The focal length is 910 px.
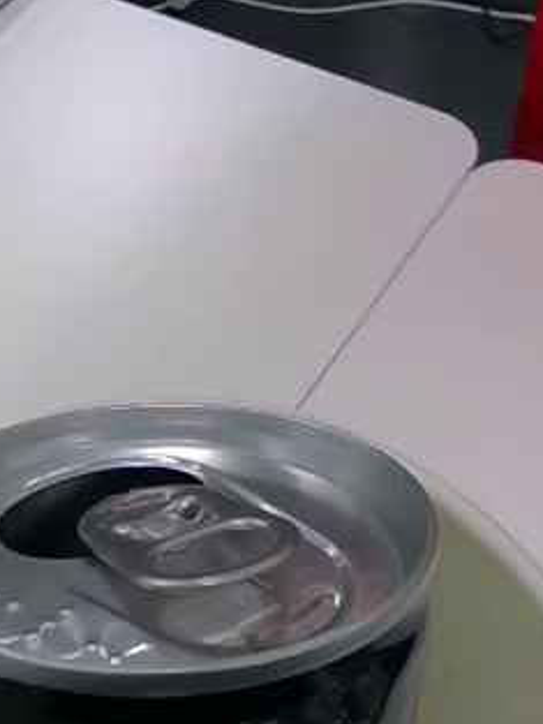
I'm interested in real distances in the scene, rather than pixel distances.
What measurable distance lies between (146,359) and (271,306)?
0.276 feet

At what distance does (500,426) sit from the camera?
51.4cm

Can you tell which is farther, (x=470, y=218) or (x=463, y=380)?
(x=470, y=218)

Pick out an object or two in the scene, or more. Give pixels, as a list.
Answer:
- can (160, 706)

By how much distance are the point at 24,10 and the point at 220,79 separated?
0.19m

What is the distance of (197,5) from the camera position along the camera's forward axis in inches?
86.99

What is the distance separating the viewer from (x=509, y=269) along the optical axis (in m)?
0.59

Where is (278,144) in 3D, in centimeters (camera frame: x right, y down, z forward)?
(0.3, -14.8, 65.4)

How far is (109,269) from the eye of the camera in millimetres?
577

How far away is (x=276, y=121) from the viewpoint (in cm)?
67.0

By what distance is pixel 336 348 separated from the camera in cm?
54.2

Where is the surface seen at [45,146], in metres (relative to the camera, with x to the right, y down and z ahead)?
(-0.160, -0.150, 0.650)

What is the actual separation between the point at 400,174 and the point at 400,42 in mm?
1564

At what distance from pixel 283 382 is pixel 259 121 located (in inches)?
9.15

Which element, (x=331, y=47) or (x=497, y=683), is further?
(x=331, y=47)

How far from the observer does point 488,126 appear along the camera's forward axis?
1895 millimetres

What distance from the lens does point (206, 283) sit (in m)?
0.57

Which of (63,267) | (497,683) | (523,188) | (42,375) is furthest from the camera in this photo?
(523,188)
